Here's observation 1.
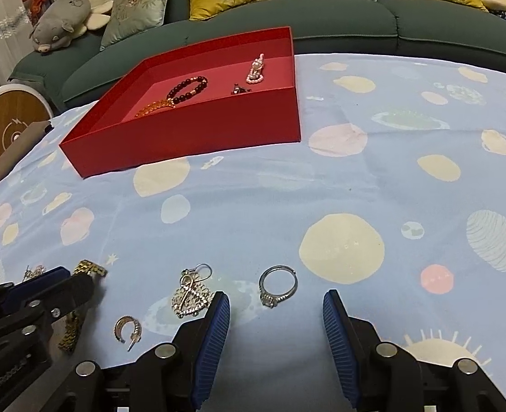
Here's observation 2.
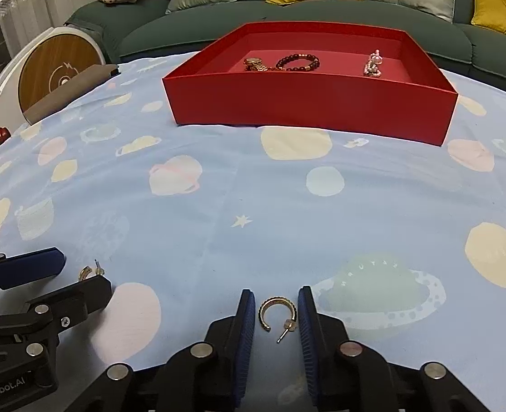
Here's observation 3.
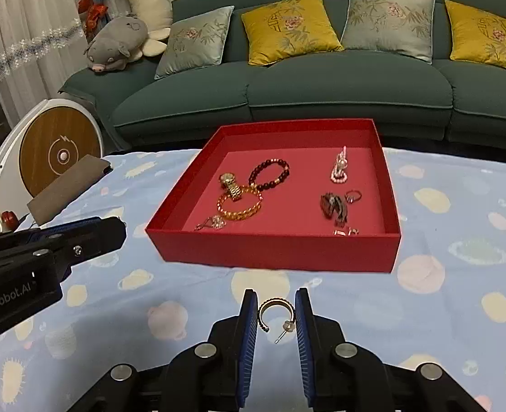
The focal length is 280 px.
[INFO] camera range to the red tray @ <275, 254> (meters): 0.242
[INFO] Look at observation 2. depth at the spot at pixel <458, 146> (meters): 0.185
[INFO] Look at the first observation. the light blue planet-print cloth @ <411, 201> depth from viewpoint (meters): 0.157
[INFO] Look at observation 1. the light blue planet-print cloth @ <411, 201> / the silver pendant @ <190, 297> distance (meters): 0.146
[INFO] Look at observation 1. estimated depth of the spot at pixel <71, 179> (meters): 0.282
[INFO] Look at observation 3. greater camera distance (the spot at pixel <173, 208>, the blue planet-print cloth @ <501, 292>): spot at pixel <173, 208>
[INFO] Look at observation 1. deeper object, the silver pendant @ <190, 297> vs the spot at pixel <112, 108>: spot at pixel <112, 108>
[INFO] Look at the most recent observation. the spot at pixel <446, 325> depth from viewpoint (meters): 0.171
